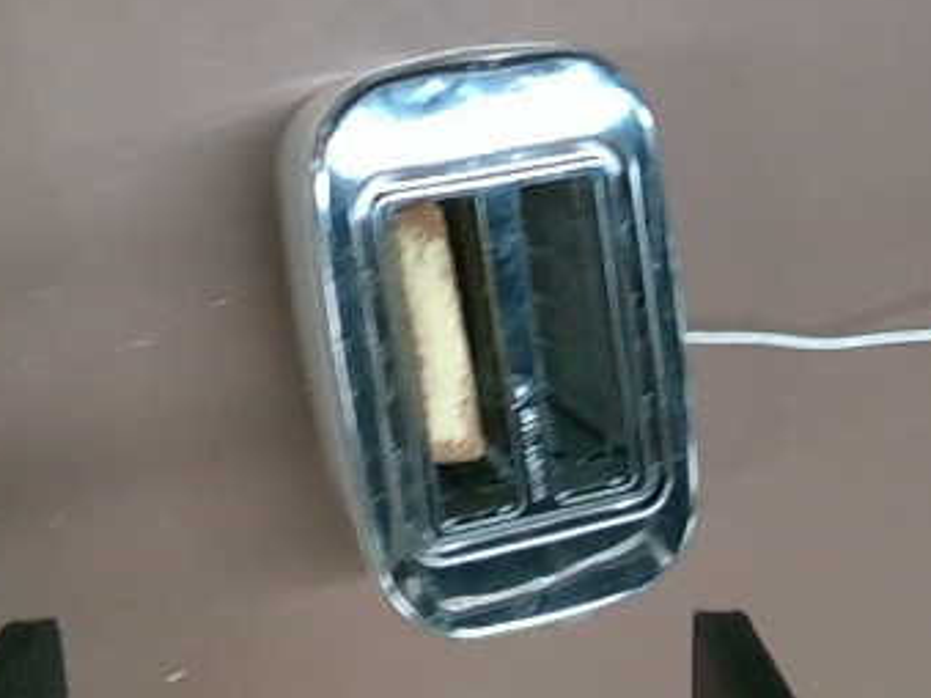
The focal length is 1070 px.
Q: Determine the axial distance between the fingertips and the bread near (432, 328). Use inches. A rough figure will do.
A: about 11in
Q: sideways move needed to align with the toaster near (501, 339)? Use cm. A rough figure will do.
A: 3cm right
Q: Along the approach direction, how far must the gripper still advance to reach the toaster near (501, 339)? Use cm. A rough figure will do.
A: about 28cm
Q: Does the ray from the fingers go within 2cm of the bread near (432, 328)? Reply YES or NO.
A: YES
